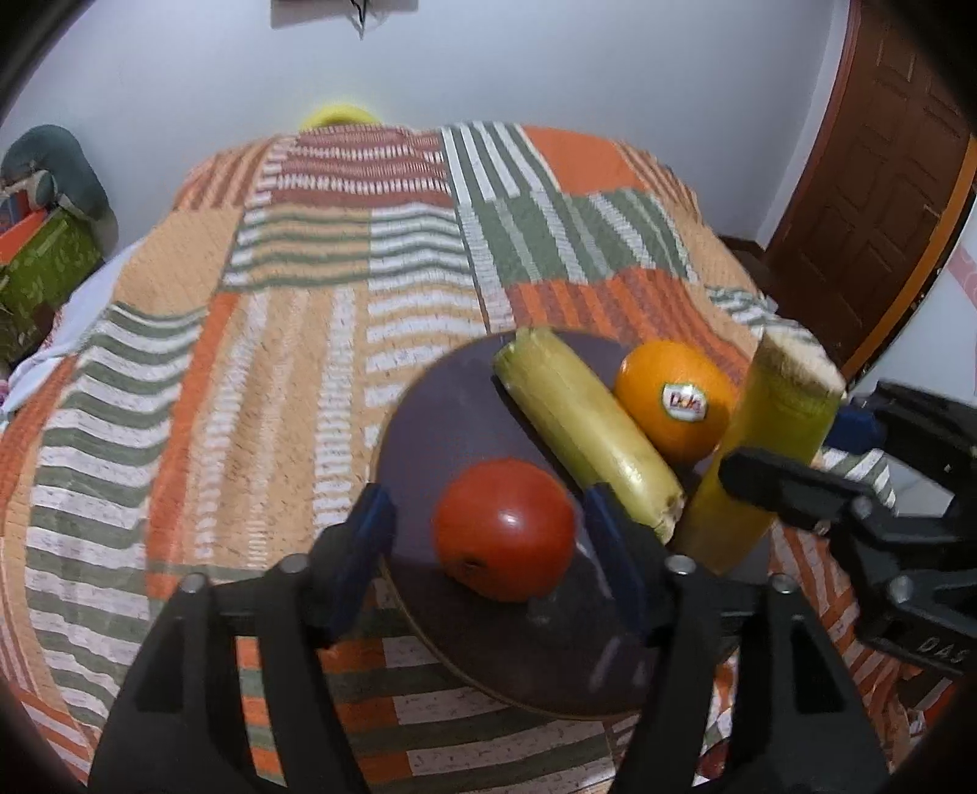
Is the corn cob at [571, 409] under 80 millimetres wide? Return a boolean.
=> True
To reach the orange at [679, 398], does the tomato at [504, 519] need to go left or right, judging by the image?
=> Right.
When the orange at [679, 398] is moved to the tomato at [504, 519], is the motion up or down in the image?
=> Down.
Suppose the tomato at [504, 519] doesn't move. Would the corn cob at [571, 409] have to travel farther from the camera or closer to the camera to reach it?
=> Closer.
Tell me the move, in the camera's own directions (left/right, up/down, forward/back), that brings the orange at [679, 398] to where the corn cob at [571, 409] is. A rough figure will do.
=> Left: 43 millimetres, then down: 5 millimetres, then forward: 14 millimetres.
